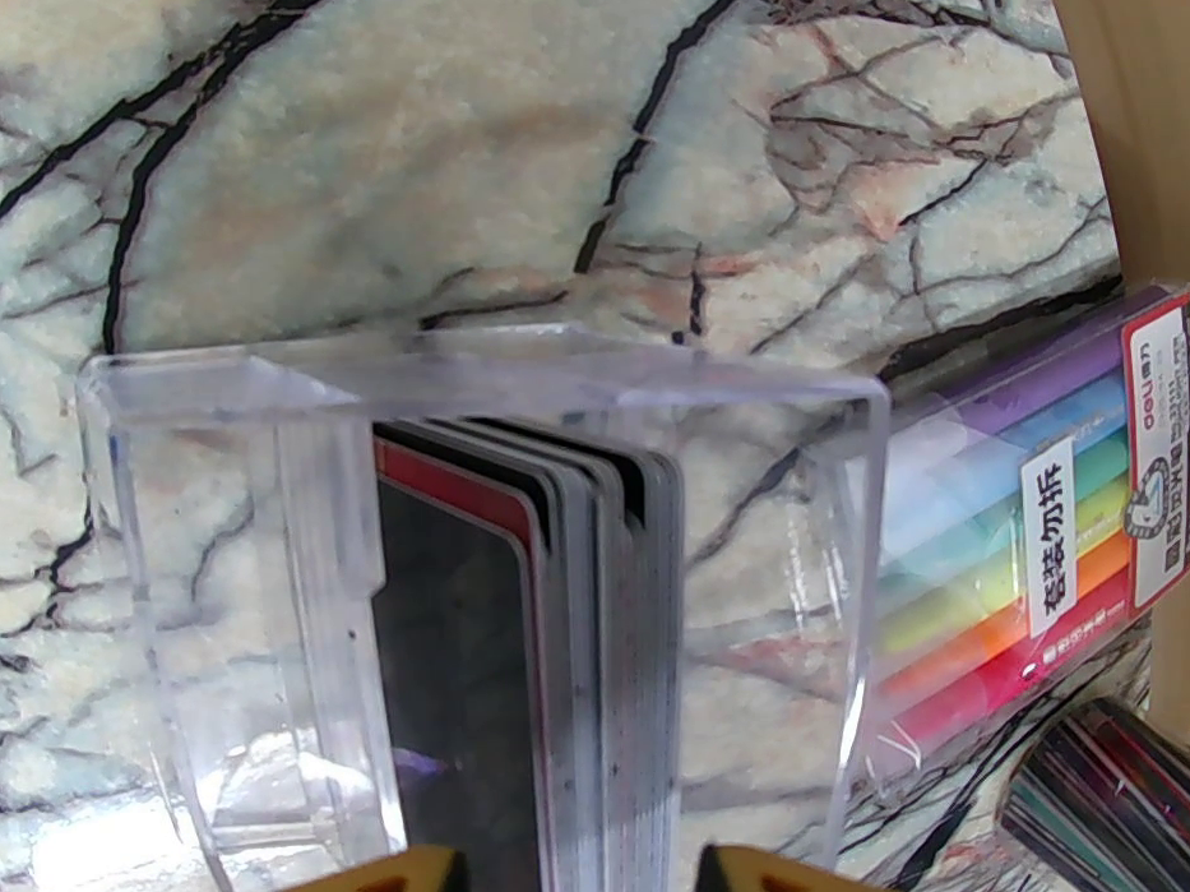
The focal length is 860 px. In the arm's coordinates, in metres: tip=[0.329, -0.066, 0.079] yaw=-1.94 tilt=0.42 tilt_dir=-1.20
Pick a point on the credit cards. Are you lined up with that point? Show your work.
Credit cards: pixel (595, 651)
Going straight down, the gripper lands at: (585, 771)
Gap right in the image ≈ 0.002 m
Gap up in the image ≈ 0.016 m
Image right, in the arm's axes = (cos(yaw), sin(yaw)) = (cos(-1.94), sin(-1.94)) = (-0.361, -0.933)
Image up, in the arm's axes = (-sin(yaw), cos(yaw)) = (0.933, -0.361)
Move = gap right × image right + gap up × image up = 0.002 × (-0.361, -0.933) + 0.016 × (0.933, -0.361) = (0.014, -0.008) m
Goal = tip + move = (0.329, -0.066) + (0.014, -0.008) = (0.343, -0.074) m
Distance to move = √(0.014² + (-0.008)²) = 0.016 m
Lined up (within 0.02 m)? 0.016 < 0.02, so yes
